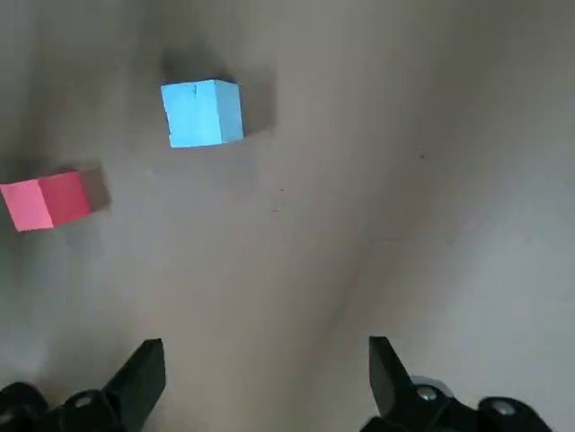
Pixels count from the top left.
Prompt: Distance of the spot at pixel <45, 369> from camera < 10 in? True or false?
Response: False

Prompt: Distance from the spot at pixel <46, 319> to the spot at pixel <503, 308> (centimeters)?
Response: Approximately 66.8 cm.

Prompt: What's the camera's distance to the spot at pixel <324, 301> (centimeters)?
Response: 43.8 cm.

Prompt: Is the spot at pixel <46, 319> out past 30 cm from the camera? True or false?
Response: True

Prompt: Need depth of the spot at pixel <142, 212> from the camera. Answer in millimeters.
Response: Looks like 464 mm.

